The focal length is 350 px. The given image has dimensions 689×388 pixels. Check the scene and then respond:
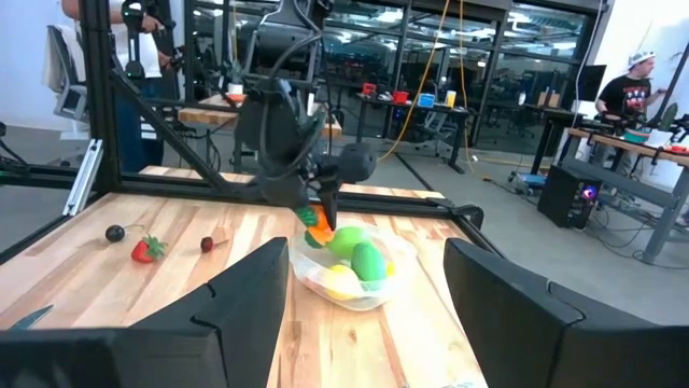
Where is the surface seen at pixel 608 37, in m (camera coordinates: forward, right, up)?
(3.790, 2.903, 1.704)

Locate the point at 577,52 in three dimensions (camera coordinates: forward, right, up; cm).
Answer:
(443.4, 299.3, 180.0)

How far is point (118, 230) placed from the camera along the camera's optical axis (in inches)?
20.64

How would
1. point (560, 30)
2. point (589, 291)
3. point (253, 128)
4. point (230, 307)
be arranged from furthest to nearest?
point (560, 30), point (589, 291), point (253, 128), point (230, 307)

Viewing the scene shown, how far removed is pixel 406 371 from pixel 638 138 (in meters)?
3.60

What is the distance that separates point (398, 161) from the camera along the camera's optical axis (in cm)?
442.1

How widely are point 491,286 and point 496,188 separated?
4238 millimetres

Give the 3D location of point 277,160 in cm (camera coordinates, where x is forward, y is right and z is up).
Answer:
(40.0, -7.6, 3.7)

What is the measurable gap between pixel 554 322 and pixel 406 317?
1.369 ft

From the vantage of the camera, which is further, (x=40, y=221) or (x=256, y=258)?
(x=40, y=221)

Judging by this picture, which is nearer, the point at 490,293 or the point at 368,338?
the point at 490,293

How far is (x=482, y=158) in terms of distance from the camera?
16.355 ft

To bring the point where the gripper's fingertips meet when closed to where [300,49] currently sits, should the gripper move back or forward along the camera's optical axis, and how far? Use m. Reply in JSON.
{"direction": "forward", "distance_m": 0.287}

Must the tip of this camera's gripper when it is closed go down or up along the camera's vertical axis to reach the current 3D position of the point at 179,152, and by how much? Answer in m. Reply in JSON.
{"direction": "up", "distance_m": 0.097}

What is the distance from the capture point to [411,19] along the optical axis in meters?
4.25

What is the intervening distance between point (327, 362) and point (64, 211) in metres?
0.52

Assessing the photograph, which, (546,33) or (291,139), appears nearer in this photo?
(291,139)

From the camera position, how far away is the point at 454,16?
4.23 metres

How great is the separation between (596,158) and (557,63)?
68.62 inches

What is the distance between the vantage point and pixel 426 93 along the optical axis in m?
4.50

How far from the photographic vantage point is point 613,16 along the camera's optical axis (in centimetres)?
377.2

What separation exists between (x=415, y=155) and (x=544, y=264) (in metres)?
2.70

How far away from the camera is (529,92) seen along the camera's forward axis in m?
4.59

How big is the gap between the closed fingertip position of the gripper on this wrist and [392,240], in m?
0.47

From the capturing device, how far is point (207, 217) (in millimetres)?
642

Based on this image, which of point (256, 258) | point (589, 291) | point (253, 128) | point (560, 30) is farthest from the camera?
point (560, 30)

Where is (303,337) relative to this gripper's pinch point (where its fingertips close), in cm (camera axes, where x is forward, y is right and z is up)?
(28.7, -5.7, -14.6)
